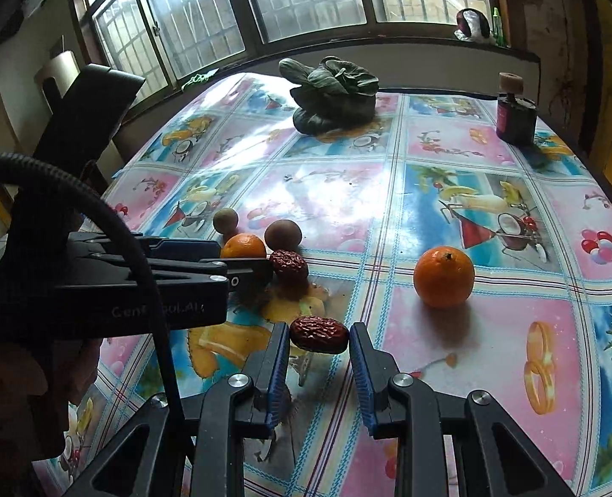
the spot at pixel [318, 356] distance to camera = 13.4cm
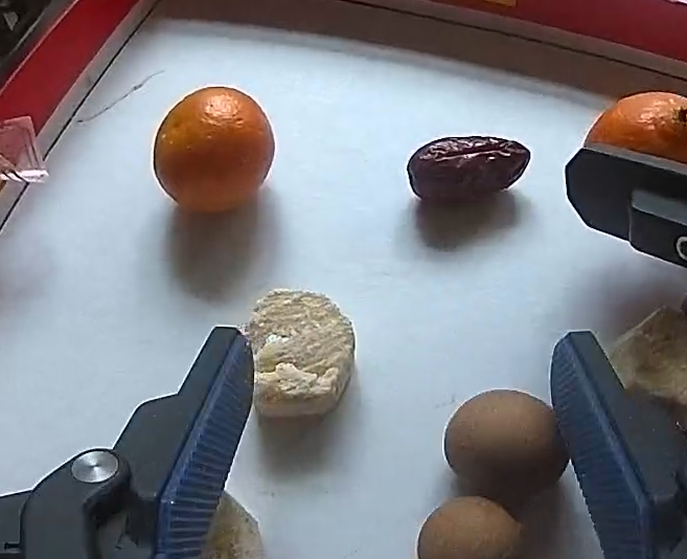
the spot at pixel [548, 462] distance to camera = 12.4cm
